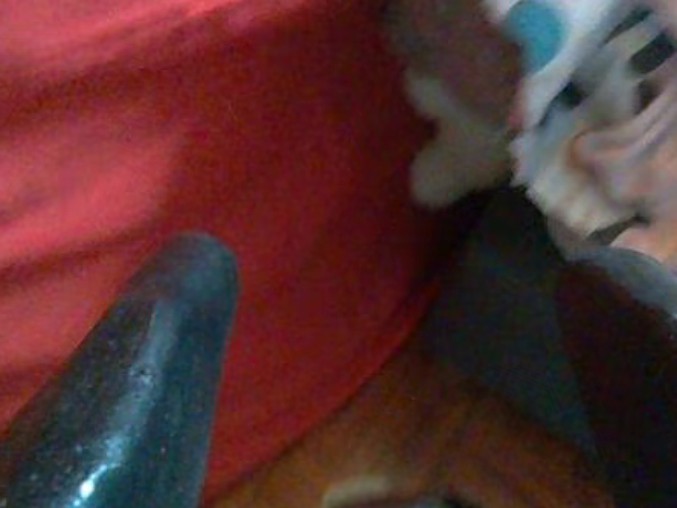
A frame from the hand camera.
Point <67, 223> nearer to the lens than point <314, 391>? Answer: yes
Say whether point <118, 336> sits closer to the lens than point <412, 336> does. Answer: yes
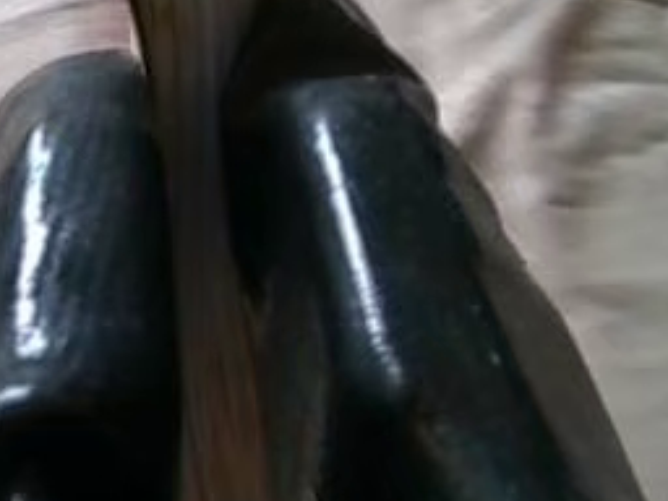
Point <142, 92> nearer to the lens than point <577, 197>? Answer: yes
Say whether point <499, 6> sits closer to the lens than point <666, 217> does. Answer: no
